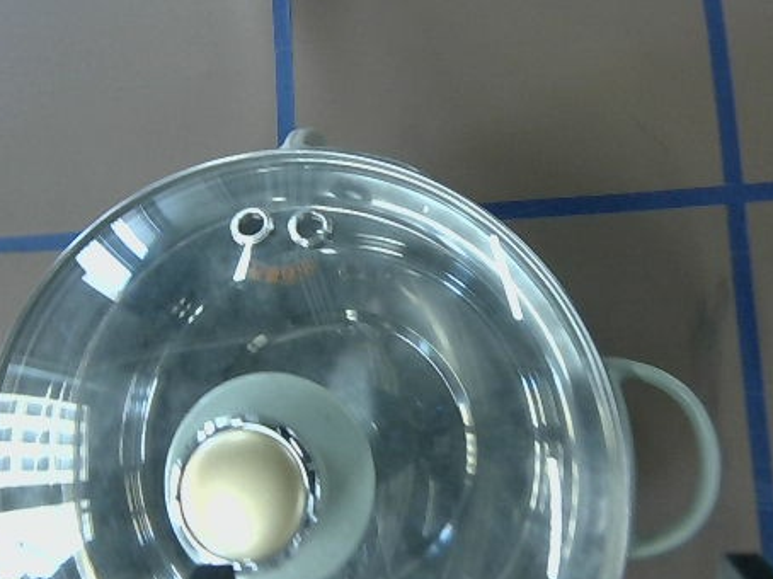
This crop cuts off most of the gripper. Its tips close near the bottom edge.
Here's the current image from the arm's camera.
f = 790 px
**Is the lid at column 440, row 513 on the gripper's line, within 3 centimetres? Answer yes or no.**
No.

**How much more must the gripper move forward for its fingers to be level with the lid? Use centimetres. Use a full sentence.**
The fingertips would come level with the lid after a forward move of 19.6 centimetres.

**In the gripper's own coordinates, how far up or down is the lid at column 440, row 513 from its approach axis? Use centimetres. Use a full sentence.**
The up/down move of the end effector in its own frame that lines it up with the lid at column 440, row 513 is 6.5 centimetres down.

